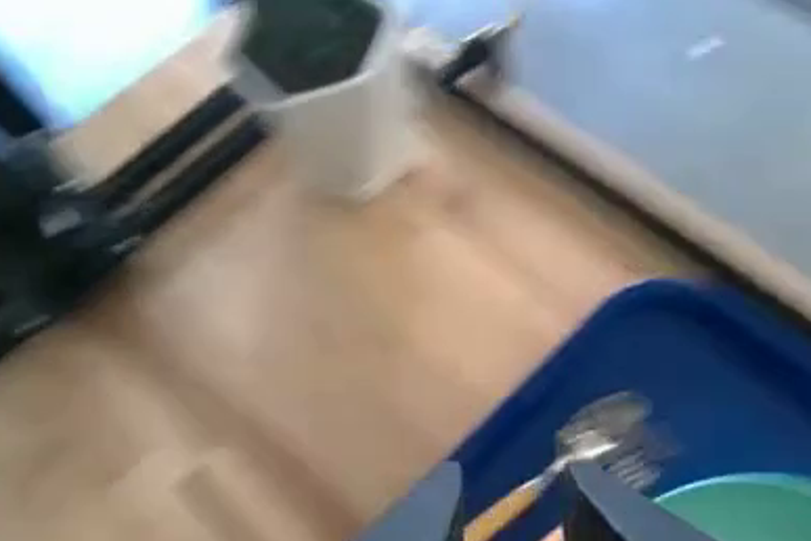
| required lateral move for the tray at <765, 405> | Right |
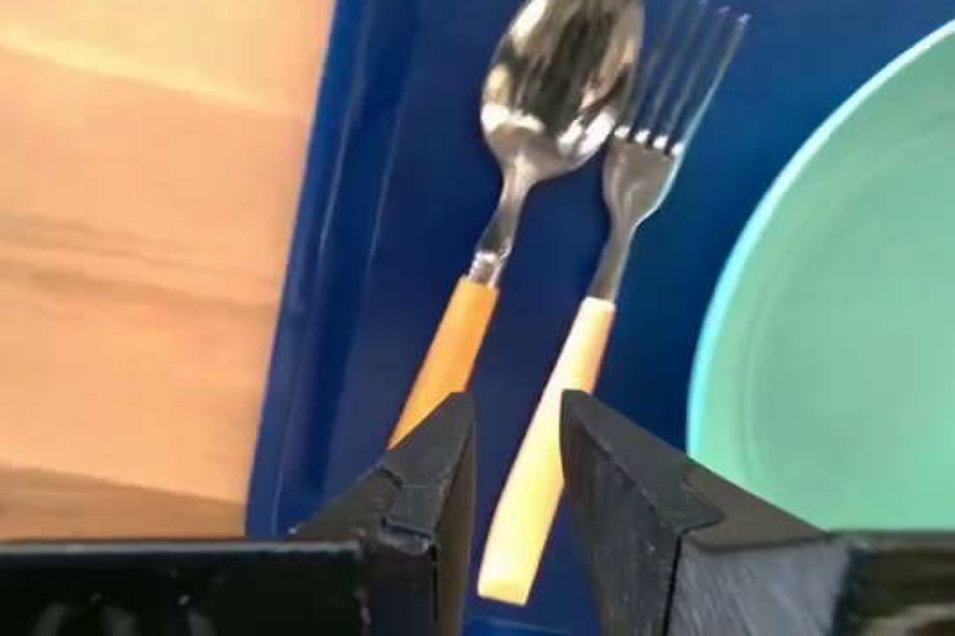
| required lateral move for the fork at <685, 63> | Right |
